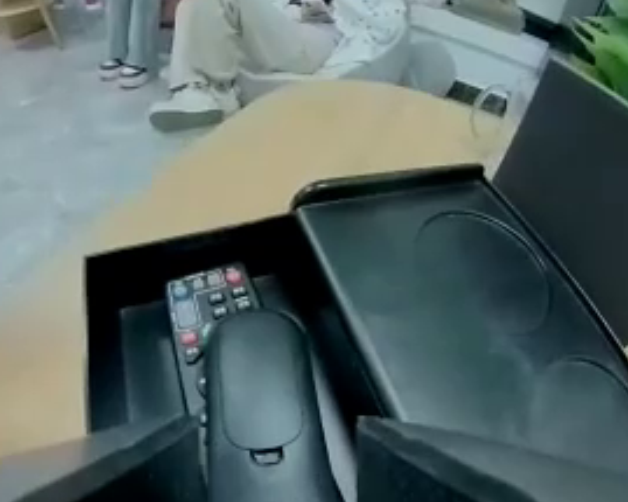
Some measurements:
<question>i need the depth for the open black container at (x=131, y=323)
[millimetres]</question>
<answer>202 mm</answer>
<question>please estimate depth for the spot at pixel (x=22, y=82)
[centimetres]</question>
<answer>131.3 cm</answer>
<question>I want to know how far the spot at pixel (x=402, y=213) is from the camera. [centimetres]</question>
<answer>20.1 cm</answer>
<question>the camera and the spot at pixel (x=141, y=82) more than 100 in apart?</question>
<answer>No</answer>
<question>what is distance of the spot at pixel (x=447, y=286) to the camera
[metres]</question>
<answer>0.174 m</answer>
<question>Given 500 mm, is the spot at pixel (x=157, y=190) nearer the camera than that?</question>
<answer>Yes</answer>
